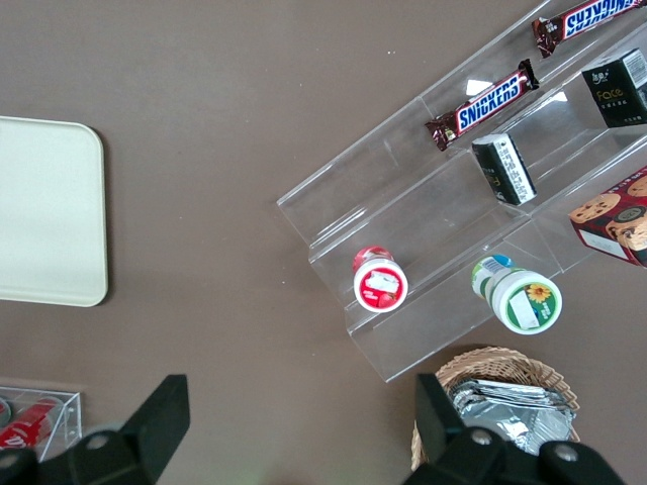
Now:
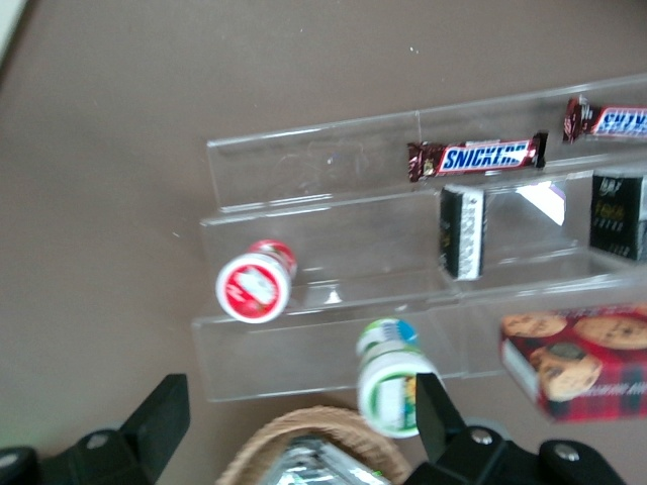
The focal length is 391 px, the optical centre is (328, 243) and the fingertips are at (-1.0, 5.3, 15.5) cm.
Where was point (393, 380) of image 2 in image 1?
[517, 294]
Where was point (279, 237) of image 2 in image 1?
[368, 244]
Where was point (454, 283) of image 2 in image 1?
[518, 209]
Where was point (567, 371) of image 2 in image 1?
[638, 225]
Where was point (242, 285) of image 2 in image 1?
[373, 287]
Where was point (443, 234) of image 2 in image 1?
[491, 178]
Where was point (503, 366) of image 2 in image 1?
[590, 247]
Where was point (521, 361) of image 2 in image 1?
[601, 236]
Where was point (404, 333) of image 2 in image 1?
[502, 262]
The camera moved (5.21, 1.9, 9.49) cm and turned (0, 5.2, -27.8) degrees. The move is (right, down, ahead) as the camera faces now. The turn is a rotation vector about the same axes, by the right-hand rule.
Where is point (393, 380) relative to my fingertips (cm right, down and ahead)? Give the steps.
In image 1: (517, 294)
Lens distortion: small
With the camera's turn undone = (517, 294) rotated by (0, -5.2, 27.8) degrees = (433, 363)
Disparity in x = 433 - 393 = 40 px
Pixels from centre = 433 - 328 = 105 px
Depth = (focal length * move right - pixels from centre * move ahead) / disparity = (391 * 5.21 - 105 * 9.49) / 40 = (2037.11 - 996.45) / 40 = 1040.66 / 40 = 26.0 cm
Right of the camera = (x - centre x) * depth / focal length = (393 - 328) * 26.0 / 391 = 4.3 cm
Down from the camera = (y - centre y) * depth / focal length = (380 - 243) * 26.0 / 391 = 9.1 cm
From the fingertips = (right, down, depth) - fingertips = (4.3, 9.1, 26.0) - (-1.0, 5.3, 15.5) = (5.3, 3.8, 10.5) cm
Would the fingertips close on that exact spot? no
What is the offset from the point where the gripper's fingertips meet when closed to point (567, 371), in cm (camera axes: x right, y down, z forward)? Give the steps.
In image 1: (638, 225)
Lens distortion: small, but the point shifts too little to triangulate reliably
Depth ~ 24.7 cm
Right of the camera ~ 15.3 cm
Down from the camera ~ 8.2 cm
From the fingertips = (right, down, depth) - fingertips = (15.3, 8.2, 24.7) - (-1.0, 5.3, 15.5) = (16.3, 2.9, 9.2) cm
Would the fingertips close on that exact spot? no
